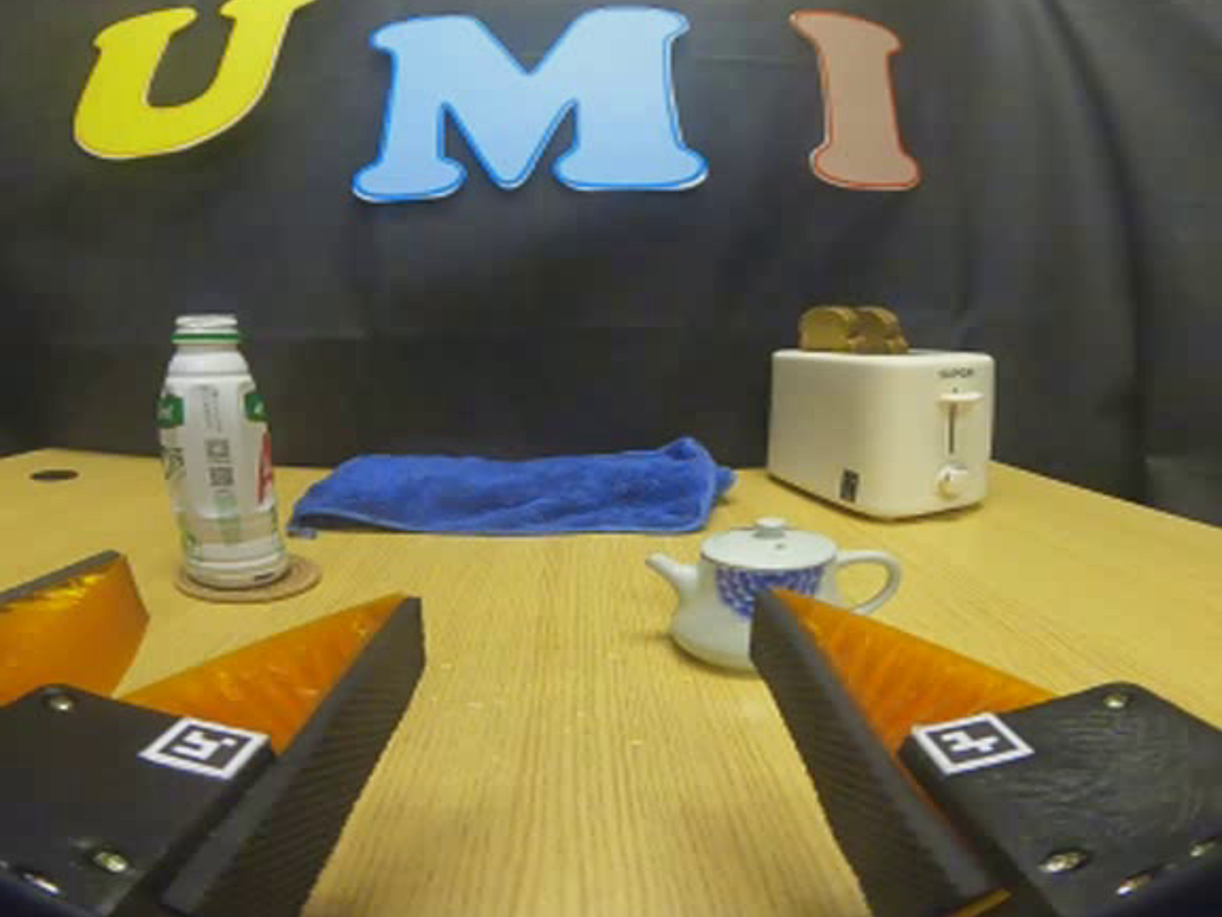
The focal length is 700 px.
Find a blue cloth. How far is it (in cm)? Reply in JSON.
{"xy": [641, 489], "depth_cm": 53.9}
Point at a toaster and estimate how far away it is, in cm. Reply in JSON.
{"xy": [877, 414], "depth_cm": 47.5}
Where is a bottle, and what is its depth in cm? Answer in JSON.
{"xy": [208, 404], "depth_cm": 34.9}
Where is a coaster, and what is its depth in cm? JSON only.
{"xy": [302, 574], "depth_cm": 40.2}
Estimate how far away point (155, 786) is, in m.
0.06
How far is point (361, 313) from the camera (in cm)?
68.7
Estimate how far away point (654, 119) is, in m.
0.64
